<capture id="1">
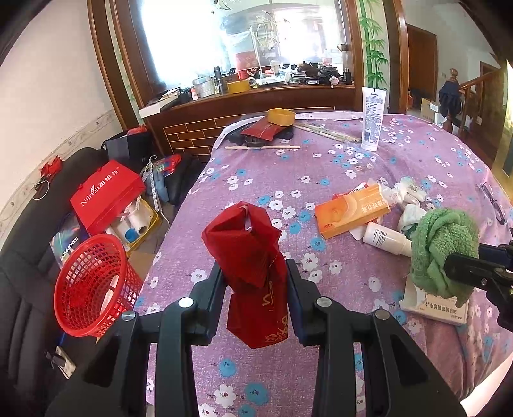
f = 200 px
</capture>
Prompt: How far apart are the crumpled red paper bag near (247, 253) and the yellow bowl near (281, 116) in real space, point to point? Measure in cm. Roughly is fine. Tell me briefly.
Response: Close to 47 cm.

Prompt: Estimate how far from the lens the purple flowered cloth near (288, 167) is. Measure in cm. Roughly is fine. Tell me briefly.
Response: 41 cm or so.

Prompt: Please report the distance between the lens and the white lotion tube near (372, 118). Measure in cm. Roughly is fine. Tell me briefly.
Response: Close to 36 cm.

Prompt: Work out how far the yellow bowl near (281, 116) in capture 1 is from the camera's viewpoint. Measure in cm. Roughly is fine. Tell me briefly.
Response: It's roughly 47 cm from the lens.

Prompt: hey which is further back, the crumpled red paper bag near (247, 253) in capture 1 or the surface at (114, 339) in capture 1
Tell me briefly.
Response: The farther one is the crumpled red paper bag near (247, 253) in capture 1.

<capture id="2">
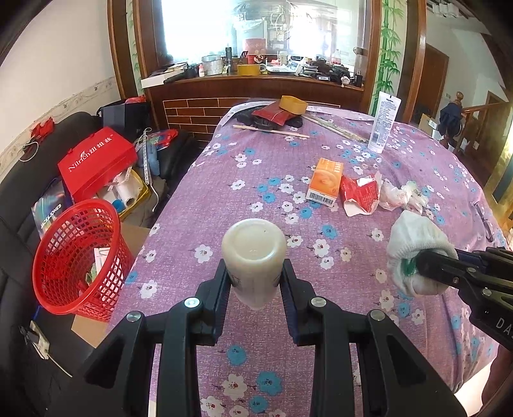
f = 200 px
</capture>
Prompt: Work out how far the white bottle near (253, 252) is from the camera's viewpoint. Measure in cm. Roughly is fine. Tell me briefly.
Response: Depth: 8 cm.

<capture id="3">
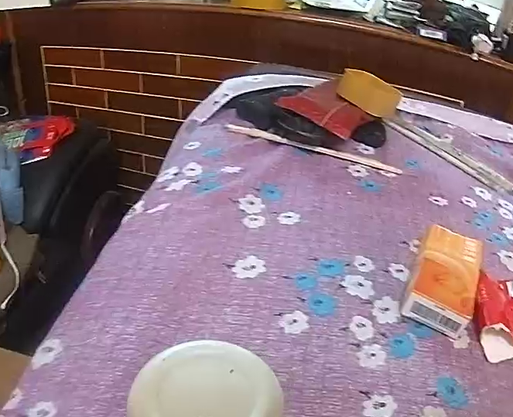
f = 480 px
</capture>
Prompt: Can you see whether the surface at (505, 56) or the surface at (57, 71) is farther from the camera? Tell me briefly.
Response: Looks like the surface at (57, 71).

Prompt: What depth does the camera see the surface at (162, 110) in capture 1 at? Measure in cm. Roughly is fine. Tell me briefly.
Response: The depth is 88 cm.

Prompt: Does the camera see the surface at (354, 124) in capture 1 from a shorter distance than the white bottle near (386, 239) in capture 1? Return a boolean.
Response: false

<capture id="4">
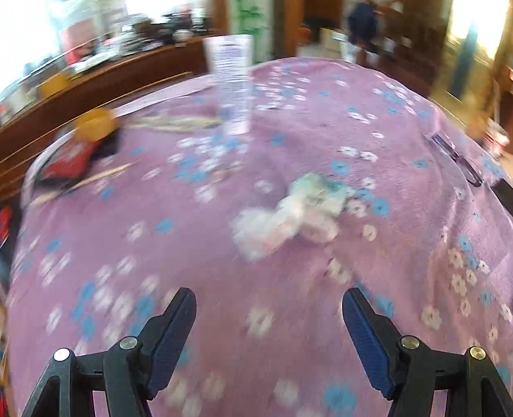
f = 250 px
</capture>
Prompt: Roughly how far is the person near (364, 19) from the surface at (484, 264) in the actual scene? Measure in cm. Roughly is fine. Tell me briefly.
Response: Around 290 cm.

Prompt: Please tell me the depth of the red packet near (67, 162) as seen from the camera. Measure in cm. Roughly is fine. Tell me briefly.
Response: Somewhere near 31 cm.

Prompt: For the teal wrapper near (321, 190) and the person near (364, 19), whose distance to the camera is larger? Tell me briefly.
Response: The person sits farther back.

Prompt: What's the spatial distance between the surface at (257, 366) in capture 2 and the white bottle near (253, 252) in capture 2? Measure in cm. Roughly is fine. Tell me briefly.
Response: Roughly 14 cm in a straight line.

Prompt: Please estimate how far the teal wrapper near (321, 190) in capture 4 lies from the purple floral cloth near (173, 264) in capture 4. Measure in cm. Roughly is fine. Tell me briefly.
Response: Straight line: 17 cm.

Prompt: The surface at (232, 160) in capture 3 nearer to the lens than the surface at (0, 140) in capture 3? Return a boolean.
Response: true

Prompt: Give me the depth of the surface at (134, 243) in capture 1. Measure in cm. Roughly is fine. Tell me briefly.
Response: I'd estimate 68 cm.

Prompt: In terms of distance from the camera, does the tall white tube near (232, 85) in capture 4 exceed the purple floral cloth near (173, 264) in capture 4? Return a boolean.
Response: true

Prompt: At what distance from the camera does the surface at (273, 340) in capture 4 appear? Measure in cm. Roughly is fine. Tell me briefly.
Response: The depth is 19 cm.

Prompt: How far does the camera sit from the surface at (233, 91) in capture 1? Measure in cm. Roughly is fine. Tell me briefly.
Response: Roughly 79 cm from the viewpoint.

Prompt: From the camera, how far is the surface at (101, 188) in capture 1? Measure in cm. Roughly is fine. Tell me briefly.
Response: Close to 72 cm.

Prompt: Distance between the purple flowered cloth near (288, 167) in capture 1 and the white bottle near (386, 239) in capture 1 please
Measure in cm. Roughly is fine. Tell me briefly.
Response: Somewhere around 25 cm.

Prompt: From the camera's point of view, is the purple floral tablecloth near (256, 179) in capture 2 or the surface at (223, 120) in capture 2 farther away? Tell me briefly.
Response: Farther: the surface at (223, 120) in capture 2

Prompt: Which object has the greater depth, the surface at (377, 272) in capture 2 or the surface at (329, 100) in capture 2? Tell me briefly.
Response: the surface at (329, 100) in capture 2

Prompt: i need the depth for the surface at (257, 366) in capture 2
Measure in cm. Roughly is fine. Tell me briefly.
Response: I'd estimate 14 cm.

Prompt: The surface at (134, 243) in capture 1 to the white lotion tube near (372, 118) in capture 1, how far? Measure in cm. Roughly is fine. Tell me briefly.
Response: Best guess: 90 cm.

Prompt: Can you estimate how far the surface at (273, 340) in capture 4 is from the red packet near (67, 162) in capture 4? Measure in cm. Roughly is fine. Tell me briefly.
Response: Approximately 38 cm.

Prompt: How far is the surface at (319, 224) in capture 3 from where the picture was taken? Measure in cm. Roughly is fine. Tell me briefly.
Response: Depth: 40 cm.

